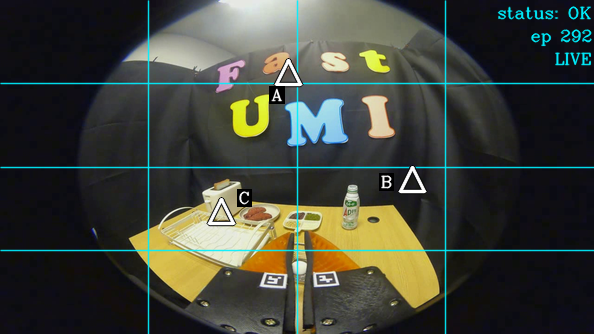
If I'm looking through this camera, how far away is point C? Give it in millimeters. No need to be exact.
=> 605mm
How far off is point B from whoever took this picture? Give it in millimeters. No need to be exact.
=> 703mm
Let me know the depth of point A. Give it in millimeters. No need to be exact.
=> 724mm
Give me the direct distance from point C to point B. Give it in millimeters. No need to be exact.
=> 1019mm
